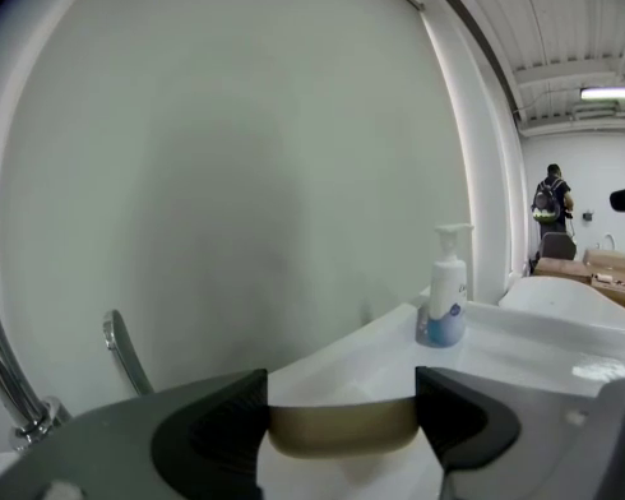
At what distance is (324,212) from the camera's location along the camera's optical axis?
355mm

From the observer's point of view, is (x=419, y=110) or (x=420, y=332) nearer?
(x=420, y=332)

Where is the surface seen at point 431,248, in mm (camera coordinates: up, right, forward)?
(15, 388, 560)

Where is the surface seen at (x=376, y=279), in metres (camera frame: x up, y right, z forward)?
(-0.067, 0.146, 0.416)

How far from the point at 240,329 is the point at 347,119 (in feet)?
1.526

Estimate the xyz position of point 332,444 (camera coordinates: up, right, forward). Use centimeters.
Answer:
(-7.9, 0.6, 5.5)

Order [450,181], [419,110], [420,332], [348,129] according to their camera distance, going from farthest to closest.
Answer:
[450,181] → [419,110] → [348,129] → [420,332]

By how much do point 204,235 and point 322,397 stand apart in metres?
0.249

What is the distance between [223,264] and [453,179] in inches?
34.92

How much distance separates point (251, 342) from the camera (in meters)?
0.276

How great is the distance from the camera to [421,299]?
25.9 cm

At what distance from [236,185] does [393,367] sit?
0.326m

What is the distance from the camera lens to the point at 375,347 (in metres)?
0.190

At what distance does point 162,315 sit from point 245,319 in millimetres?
118

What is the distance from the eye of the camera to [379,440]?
5.3 centimetres

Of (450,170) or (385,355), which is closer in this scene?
(385,355)

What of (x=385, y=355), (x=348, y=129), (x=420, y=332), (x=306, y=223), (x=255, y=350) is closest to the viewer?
(x=385, y=355)

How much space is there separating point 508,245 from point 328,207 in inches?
40.85

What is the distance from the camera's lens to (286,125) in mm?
322

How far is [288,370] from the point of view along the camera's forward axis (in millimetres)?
148

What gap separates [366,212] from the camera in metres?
0.408

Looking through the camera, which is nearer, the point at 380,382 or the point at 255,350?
the point at 380,382

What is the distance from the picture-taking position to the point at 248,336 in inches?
10.81
